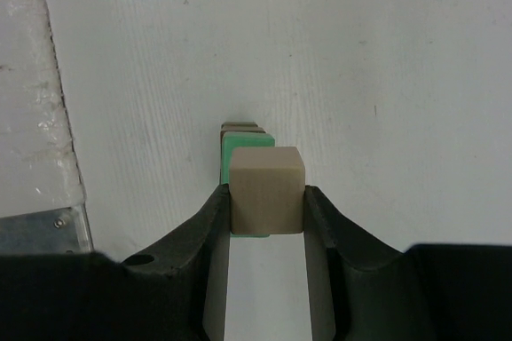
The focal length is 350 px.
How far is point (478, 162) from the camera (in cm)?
34.0
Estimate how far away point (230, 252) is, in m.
0.325
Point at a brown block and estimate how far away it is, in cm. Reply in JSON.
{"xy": [265, 174], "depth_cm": 13.4}
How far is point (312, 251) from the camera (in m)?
0.116
